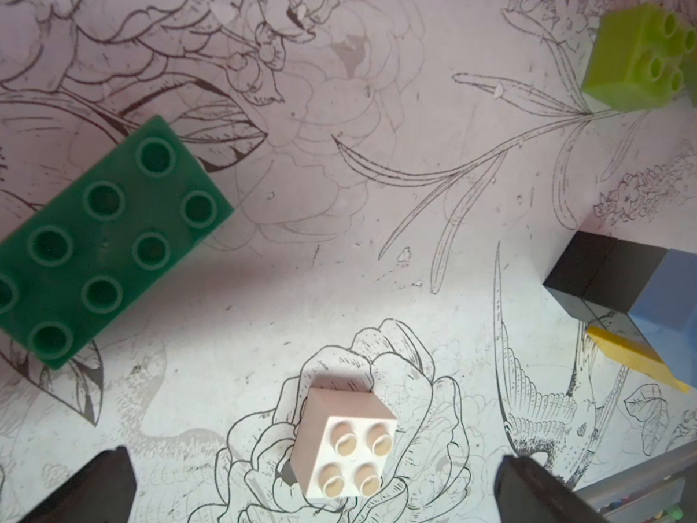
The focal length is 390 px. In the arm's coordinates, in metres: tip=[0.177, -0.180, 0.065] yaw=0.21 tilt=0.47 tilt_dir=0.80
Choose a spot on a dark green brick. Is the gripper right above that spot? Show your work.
Dark green brick: at (92, 242)
Spot straight below the gripper: (259, 368)
Error right in the image: about -0.047 m
Error up in the image: about 0.052 m
Image right, in the arm's axes = (cos(yaw), sin(yaw)) = (cos(0.21), sin(0.21)) = (0.978, 0.208)
Image up, in the arm's axes = (-sin(yaw), cos(yaw)) = (-0.208, 0.978)
Move = error right * image right + error up * image up = -0.047 * (0.978, 0.208) + 0.052 * (-0.208, 0.978) = (-0.057, 0.041) m
Target = tip + move = (0.177, -0.180) + (-0.057, 0.041) = (0.120, -0.139) m
Length of the move = sqrt((-0.057)^2 + 0.041^2) = 0.070 m
Lined up (within 0.02 m)? 0.070 >= 0.02, so no
